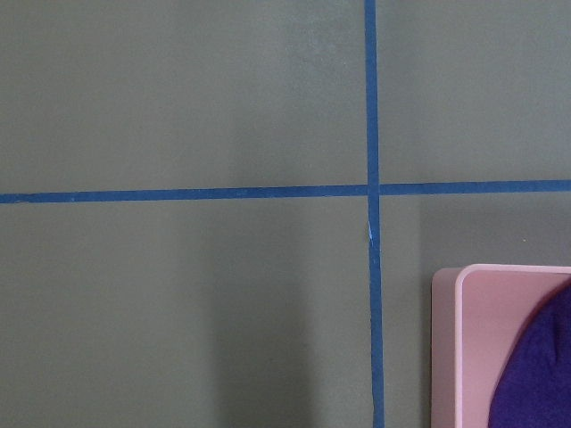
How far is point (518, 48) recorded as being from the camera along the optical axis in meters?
0.37

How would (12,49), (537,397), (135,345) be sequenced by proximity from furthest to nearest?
(12,49) → (135,345) → (537,397)

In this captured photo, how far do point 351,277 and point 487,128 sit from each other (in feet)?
0.59

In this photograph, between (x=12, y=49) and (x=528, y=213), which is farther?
(x=12, y=49)

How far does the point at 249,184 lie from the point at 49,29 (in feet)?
0.85

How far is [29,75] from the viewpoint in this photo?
41.4cm

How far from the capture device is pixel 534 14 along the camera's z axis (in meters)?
0.37

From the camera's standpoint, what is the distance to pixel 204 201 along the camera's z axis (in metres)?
0.39

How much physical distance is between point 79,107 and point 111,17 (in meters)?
0.10

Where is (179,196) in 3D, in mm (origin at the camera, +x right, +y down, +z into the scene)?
(-101, -15, 392)

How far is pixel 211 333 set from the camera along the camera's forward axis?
1.255 feet

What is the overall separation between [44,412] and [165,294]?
16.6cm

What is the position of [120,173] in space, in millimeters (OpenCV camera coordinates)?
(-160, -38, 399)

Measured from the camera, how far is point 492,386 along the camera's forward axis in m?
0.35

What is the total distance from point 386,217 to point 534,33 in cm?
21.1

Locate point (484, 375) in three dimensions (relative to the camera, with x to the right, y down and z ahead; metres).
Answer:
(0.172, 0.142, 0.355)

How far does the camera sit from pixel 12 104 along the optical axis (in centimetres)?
41.4

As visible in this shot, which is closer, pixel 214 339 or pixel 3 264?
pixel 214 339

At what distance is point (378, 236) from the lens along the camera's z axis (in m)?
0.37

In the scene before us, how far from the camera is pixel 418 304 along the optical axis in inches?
14.39

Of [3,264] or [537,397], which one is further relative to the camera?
[3,264]

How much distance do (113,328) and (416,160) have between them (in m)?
0.32

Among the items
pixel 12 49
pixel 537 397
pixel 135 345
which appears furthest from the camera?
pixel 12 49
